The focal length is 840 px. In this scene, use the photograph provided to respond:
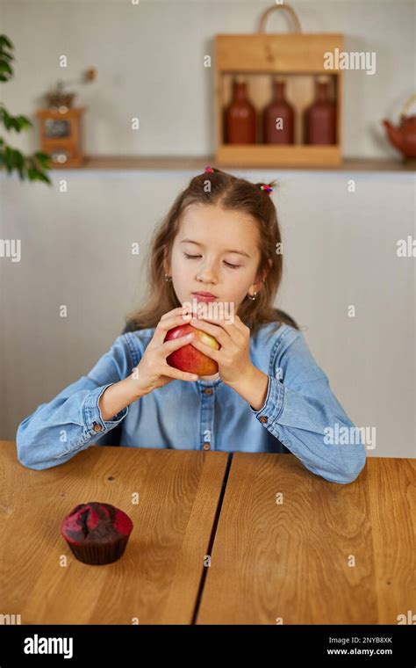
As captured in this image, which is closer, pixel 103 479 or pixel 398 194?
pixel 103 479

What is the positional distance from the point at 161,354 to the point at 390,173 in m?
1.68

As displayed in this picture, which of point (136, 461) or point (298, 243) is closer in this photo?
point (136, 461)

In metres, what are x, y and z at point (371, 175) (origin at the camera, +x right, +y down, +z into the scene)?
(0.56, -0.54, 2.88)

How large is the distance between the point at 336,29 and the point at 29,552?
2.37 metres

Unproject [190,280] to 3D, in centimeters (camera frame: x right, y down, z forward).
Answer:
(-4, -10, 164)

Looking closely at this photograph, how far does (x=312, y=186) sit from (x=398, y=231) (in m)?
0.34

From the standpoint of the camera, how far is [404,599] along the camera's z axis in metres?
1.16

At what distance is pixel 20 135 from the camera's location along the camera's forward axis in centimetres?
322

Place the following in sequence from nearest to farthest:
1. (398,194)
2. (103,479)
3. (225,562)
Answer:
(225,562) → (103,479) → (398,194)

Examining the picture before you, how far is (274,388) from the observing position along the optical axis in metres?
1.51

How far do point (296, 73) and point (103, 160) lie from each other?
2.57 ft

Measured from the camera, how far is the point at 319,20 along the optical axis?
301cm

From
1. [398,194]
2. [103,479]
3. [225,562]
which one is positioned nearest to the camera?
[225,562]

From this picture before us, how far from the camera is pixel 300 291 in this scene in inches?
119

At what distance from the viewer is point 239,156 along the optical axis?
9.99ft

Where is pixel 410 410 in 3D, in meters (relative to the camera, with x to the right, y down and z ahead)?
(0.74, 0.28, 3.07)

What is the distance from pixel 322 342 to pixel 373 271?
1.06ft

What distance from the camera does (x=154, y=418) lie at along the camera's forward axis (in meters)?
1.79

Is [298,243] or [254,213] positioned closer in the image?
[254,213]

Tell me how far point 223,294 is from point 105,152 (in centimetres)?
173

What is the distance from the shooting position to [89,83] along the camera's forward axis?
3.13m

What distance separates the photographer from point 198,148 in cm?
319
